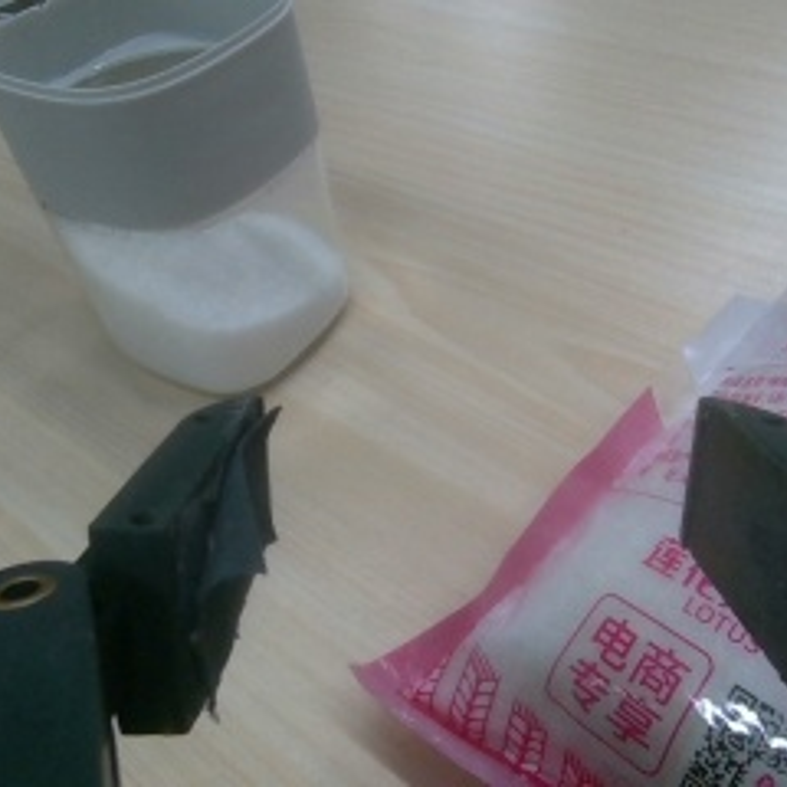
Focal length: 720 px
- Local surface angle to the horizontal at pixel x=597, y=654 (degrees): 30
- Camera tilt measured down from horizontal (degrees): 48
